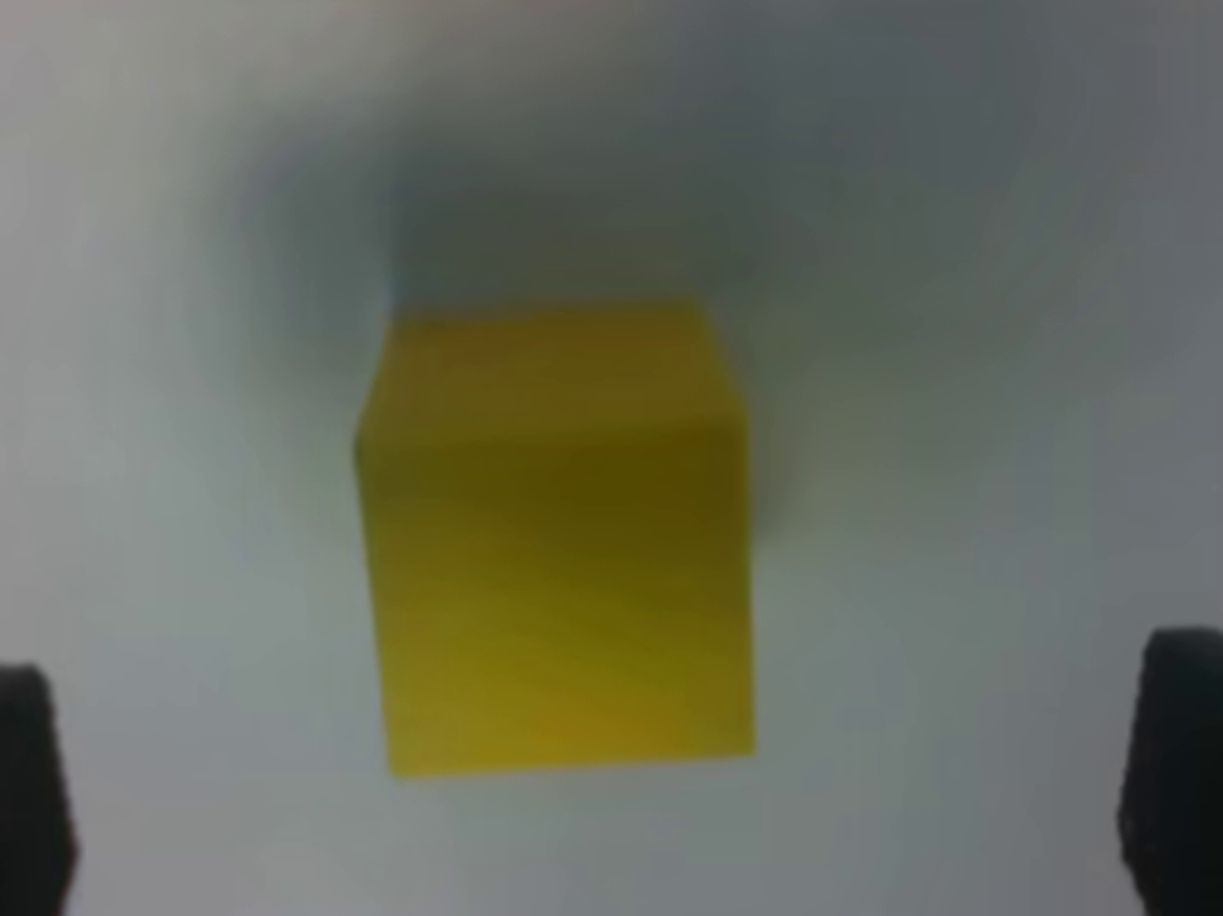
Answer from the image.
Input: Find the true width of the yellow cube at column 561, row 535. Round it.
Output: ~4 cm
